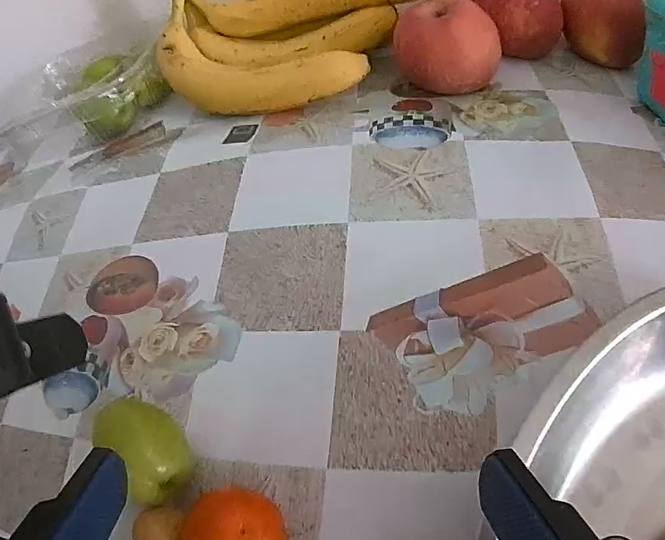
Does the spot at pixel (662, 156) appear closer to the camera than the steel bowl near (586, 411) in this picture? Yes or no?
no
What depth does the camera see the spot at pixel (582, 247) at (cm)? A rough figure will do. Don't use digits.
twenty centimetres
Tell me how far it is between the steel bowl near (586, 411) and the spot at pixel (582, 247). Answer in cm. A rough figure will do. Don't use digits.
nine centimetres
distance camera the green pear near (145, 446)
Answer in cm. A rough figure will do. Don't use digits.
fifteen centimetres
